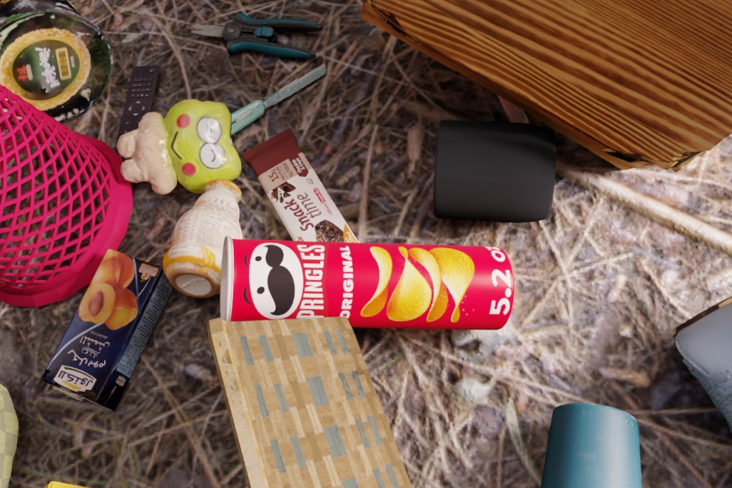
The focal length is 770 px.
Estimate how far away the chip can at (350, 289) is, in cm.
60.1
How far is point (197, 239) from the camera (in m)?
0.66
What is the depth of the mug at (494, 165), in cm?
66.7
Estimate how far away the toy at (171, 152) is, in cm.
73.7
